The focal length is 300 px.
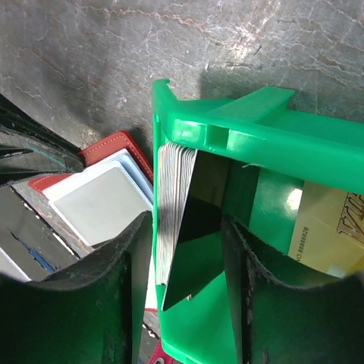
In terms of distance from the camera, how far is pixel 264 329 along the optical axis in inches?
2.48

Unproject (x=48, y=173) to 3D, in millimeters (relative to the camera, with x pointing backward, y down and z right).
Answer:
(-209, -6, -93)

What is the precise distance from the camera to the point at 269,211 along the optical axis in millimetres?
168

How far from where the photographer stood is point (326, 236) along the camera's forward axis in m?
0.135

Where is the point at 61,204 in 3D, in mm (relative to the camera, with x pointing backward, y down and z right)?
(-237, 18, -96)

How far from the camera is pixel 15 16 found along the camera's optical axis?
221 millimetres

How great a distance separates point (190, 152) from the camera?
0.110 metres

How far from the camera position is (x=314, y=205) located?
137mm

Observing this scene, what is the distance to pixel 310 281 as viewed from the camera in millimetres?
67

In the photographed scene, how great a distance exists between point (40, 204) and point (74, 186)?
0.109 metres

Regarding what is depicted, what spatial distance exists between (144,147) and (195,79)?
0.062 meters

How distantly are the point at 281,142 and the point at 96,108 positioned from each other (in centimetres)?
16.7

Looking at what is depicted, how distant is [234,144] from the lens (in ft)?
0.296

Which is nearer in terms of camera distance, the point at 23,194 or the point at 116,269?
the point at 116,269

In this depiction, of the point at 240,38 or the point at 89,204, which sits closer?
the point at 240,38

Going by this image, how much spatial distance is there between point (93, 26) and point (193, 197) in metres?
0.140

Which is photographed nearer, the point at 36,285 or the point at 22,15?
the point at 36,285
